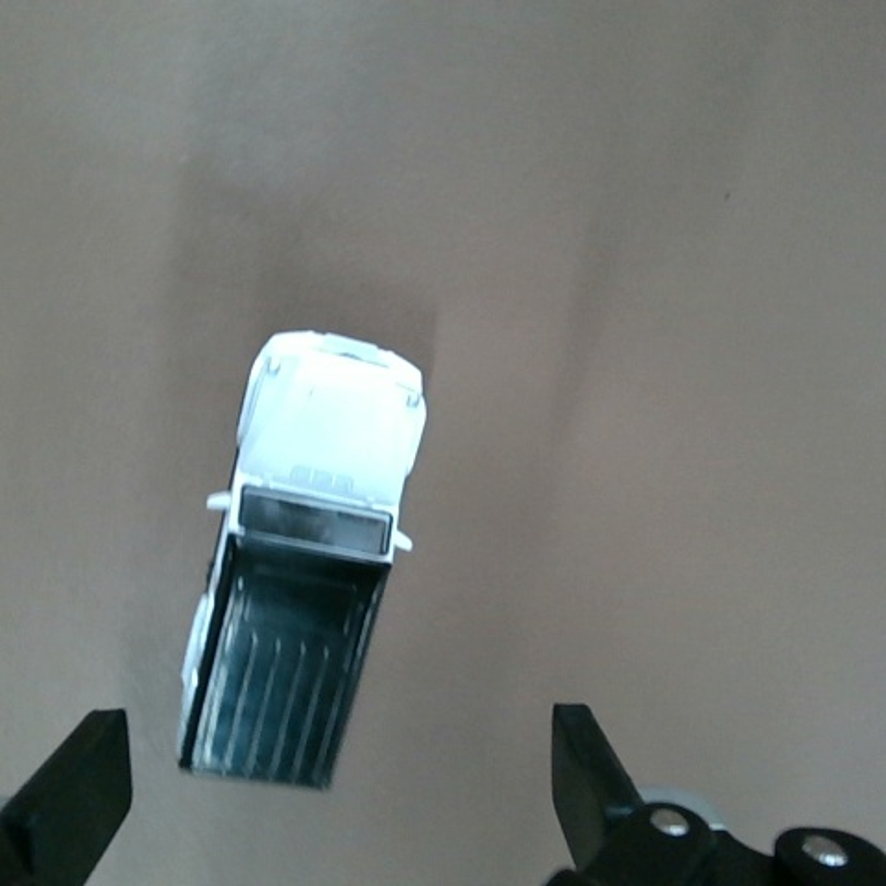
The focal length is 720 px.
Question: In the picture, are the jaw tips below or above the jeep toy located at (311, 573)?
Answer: Below

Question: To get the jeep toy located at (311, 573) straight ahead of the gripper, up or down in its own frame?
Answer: Up

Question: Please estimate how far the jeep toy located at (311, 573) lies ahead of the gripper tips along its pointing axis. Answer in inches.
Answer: 1.1in

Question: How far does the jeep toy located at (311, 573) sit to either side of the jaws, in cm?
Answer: Left: 1.0cm

